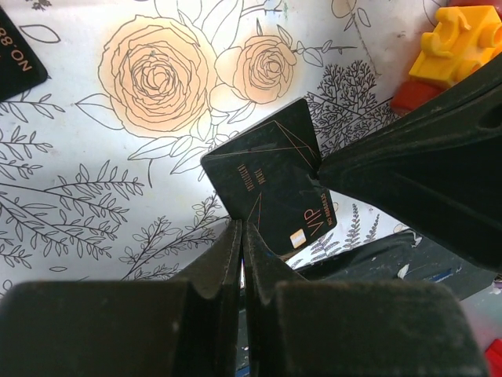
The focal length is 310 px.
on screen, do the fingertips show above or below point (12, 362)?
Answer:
Above
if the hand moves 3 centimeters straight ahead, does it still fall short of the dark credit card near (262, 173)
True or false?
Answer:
False
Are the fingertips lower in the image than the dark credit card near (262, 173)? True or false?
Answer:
True
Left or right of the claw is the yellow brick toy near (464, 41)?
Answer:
right
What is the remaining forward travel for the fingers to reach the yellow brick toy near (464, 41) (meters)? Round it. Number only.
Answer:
0.05
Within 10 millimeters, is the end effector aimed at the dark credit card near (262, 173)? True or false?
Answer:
False
